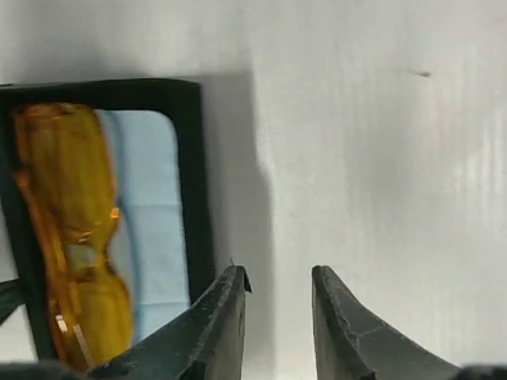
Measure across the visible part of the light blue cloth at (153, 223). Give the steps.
Real size: about 2.9 cm
Edges: (121, 226), (181, 221)
Size in the image = sqrt((181 - 121)^2 + (226 - 221)^2) = 60 px
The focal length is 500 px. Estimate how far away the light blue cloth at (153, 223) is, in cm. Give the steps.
Depth = focal length * real size / size in the image = 500 * 2.9 / 60 = 24.2 cm
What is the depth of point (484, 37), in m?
0.180
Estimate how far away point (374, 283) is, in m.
0.220
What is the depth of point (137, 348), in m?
0.088
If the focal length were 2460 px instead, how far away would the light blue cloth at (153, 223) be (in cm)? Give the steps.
Depth = focal length * real size / size in the image = 2460 * 2.9 / 60 = 118.9 cm
